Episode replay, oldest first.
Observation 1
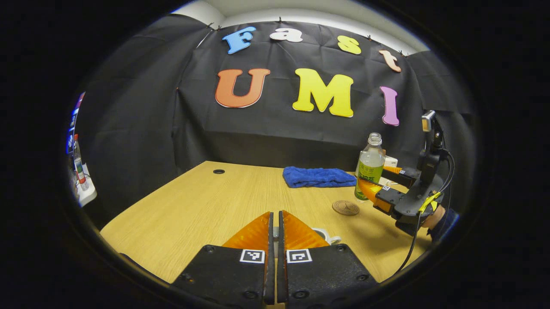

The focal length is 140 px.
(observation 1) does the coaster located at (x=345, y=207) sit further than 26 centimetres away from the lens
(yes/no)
Yes

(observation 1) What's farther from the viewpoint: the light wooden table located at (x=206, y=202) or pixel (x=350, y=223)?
light wooden table located at (x=206, y=202)

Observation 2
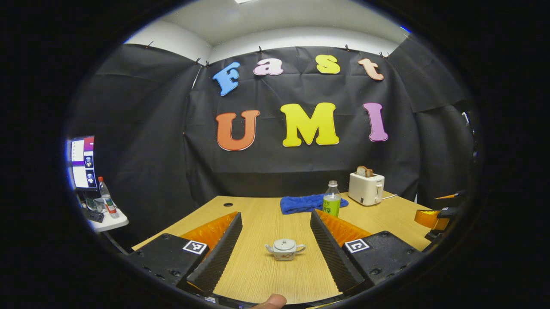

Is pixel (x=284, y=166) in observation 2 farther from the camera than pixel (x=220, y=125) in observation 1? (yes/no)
Yes

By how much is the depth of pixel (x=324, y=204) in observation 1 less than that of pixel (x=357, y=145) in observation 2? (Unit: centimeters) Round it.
35

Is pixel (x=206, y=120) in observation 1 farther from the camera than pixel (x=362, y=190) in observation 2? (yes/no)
Yes

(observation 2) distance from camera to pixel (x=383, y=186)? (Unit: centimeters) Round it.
68

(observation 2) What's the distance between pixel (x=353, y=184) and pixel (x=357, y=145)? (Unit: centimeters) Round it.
27

